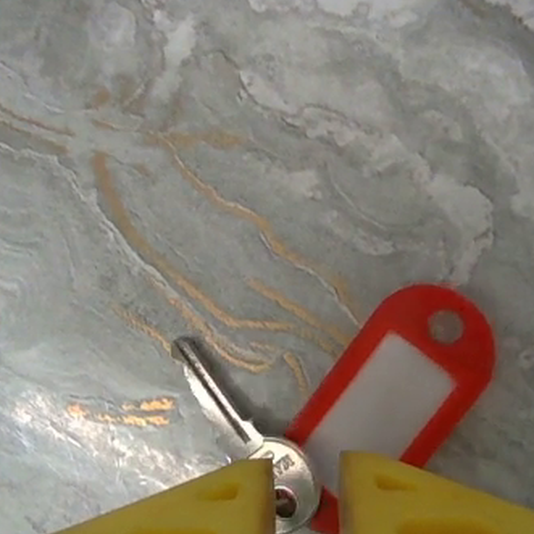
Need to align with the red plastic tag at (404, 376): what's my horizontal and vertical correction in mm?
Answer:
Right: 16 millimetres, up: 8 millimetres
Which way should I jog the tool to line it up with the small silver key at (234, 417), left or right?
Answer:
Left
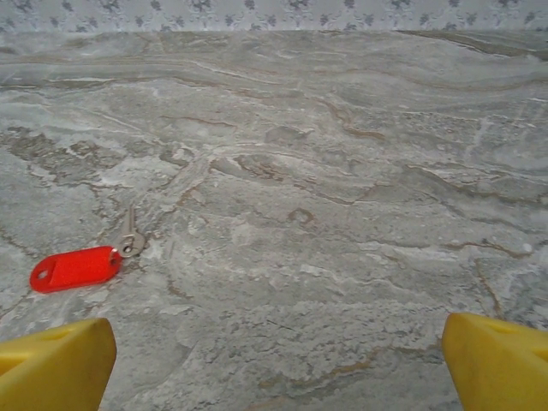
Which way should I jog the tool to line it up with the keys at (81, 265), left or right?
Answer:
Left
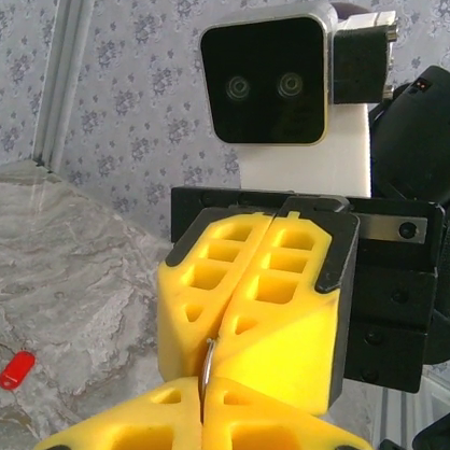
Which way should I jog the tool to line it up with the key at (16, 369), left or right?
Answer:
Left
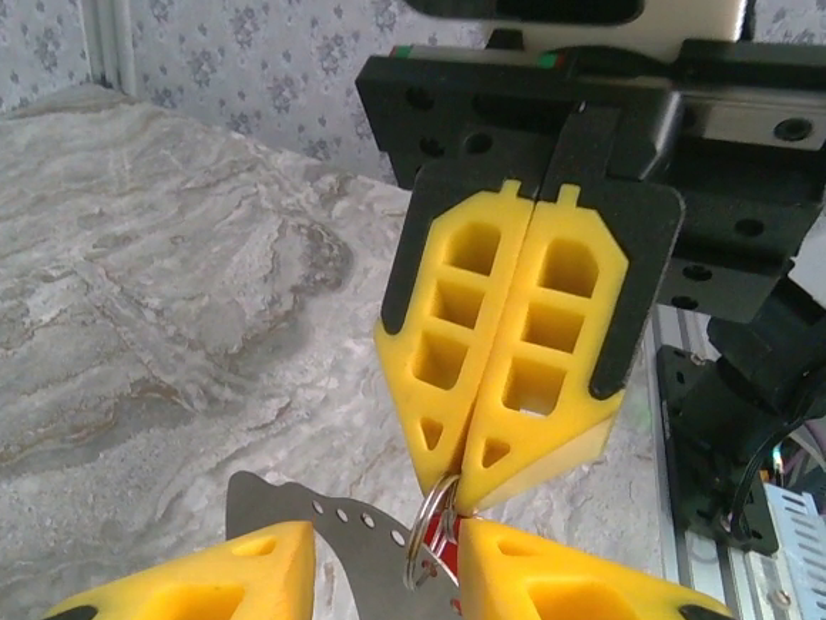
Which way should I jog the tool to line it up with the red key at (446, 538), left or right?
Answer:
Right
